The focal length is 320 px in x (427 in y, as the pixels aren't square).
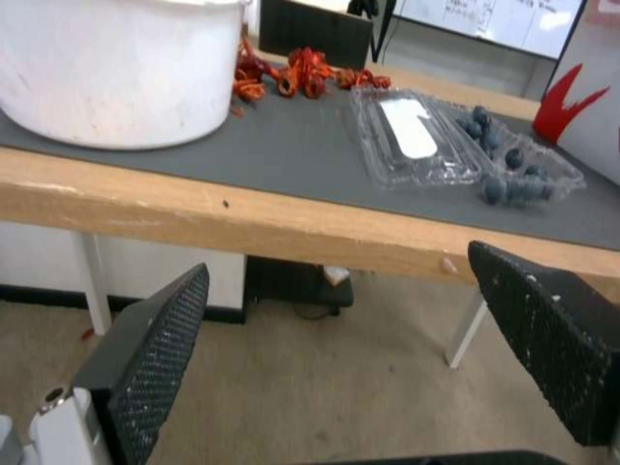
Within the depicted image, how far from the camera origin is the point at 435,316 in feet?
4.518

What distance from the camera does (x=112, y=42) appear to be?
18.3 cm

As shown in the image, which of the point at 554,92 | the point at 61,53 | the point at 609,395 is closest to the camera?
the point at 609,395

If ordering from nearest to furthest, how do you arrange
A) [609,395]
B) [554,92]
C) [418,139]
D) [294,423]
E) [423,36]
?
[609,395]
[418,139]
[554,92]
[294,423]
[423,36]

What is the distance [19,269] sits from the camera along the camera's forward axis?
101.4 centimetres

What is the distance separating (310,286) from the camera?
1.271 meters

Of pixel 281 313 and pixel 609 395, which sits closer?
pixel 609 395

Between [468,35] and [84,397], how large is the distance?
2862 millimetres

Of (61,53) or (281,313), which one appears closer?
(61,53)

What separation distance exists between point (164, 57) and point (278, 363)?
3.153ft

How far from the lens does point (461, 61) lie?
2.581 meters

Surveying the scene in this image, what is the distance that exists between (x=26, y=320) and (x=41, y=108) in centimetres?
112.9

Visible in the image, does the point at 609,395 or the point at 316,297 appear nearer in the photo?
the point at 609,395

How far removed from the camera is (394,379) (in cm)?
111.2

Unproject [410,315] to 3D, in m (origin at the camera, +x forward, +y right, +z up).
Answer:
(1.351, 0.441, -0.261)

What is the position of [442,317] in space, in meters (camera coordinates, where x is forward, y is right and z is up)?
(1.386, 0.597, -0.275)

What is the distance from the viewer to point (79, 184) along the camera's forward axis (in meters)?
0.170

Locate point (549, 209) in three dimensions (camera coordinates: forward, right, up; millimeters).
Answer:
(318, 248, 19)

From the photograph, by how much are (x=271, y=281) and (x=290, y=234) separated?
3.469 ft

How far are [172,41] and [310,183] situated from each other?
0.124 metres

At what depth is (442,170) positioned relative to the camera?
0.289 meters

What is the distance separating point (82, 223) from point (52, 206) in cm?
1.4

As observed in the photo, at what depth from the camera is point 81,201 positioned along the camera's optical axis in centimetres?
16.6
